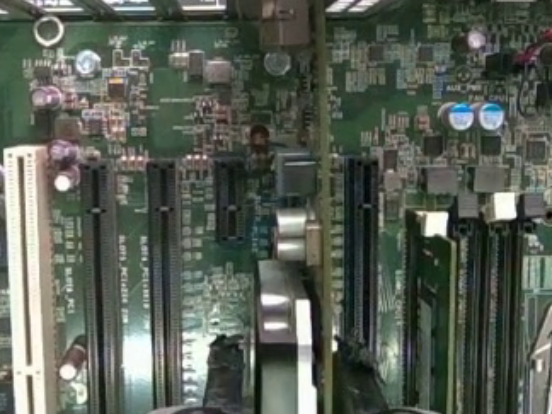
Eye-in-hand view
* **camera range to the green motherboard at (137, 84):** 20.4 cm
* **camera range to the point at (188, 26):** 20.3 cm
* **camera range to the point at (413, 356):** 22.2 cm
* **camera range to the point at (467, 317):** 22.1 cm
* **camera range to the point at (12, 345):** 20.1 cm
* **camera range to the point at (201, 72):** 20.5 cm
